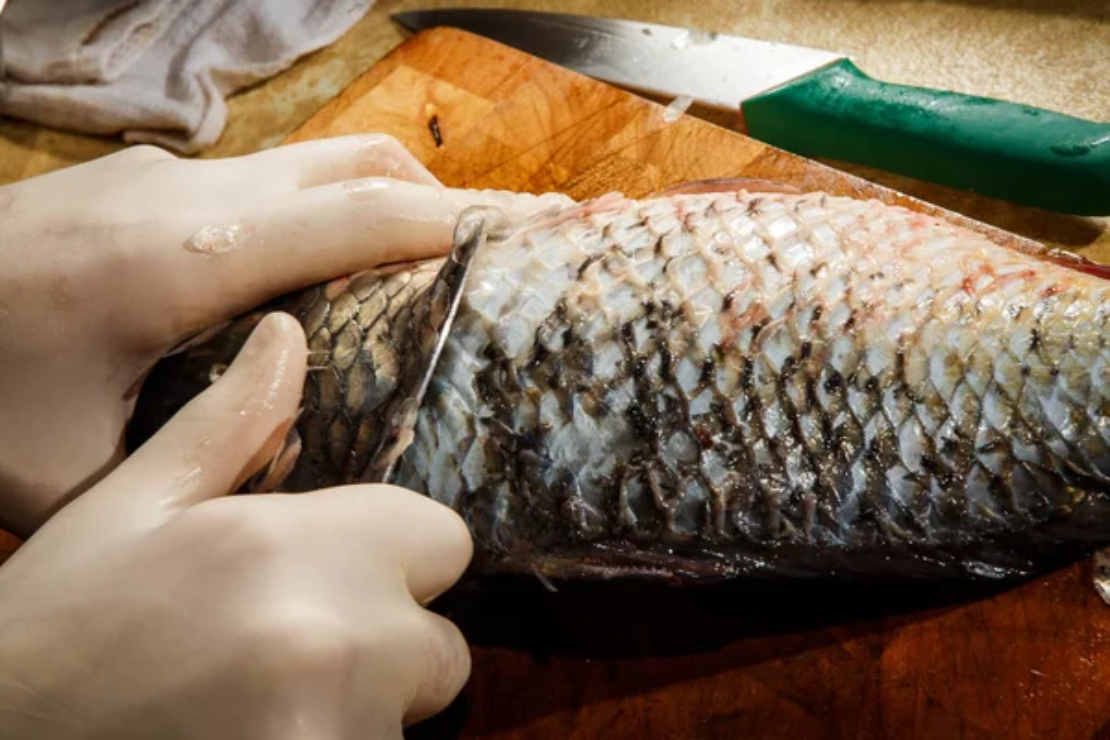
### From the camera's point of view, how much farther is the metal blade at (641,52) than the spot at (727,293)?
~14.2 centimeters

### From the camera's point of view, how much farther is the spot at (496,117) than the spot at (833,491)?
~13.8 centimeters

### need distance the spot at (833,491) to the metal blade at (641,52)
~21.4 centimeters

### Report the depth value at the spot at (346,335).
~35.5 centimeters

### Between the spot at (727,293) and the spot at (346,335), how far is it?
~10.2 centimeters

